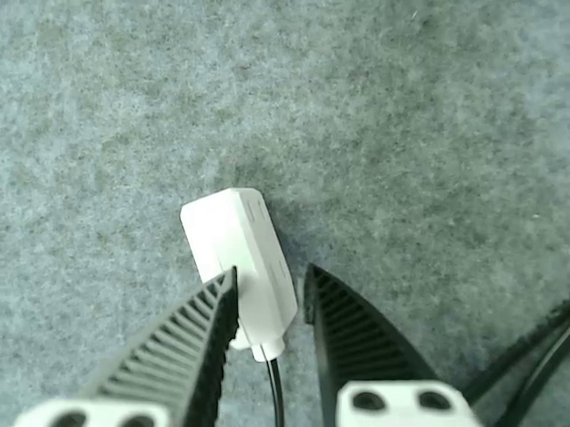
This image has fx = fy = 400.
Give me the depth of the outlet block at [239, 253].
127mm
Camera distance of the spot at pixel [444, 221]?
146mm
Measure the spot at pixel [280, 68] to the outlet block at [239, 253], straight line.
73mm
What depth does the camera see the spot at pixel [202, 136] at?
153mm
